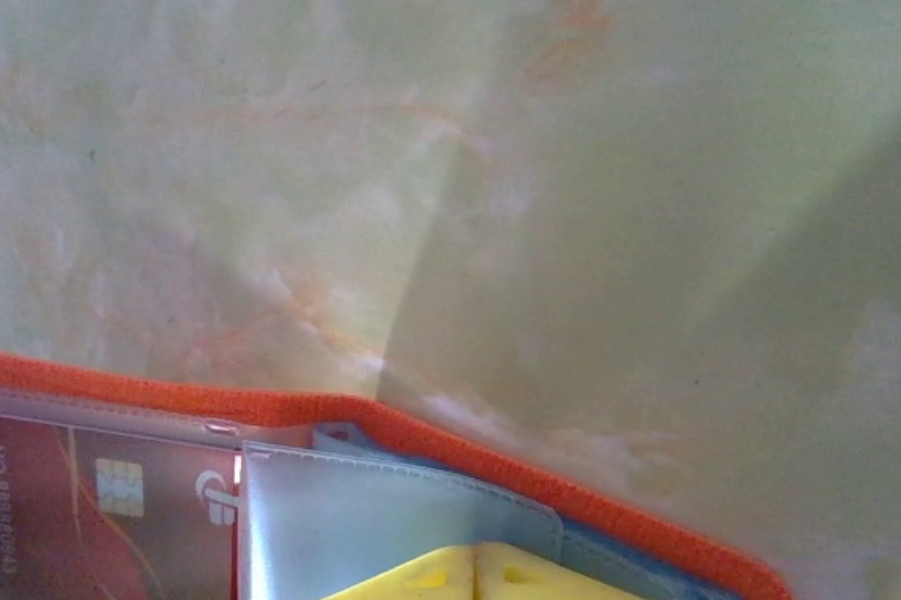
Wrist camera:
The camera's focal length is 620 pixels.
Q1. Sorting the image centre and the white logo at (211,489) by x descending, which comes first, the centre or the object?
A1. The centre

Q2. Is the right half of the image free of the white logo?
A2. Yes

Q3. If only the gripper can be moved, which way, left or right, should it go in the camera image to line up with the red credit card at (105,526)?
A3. Left

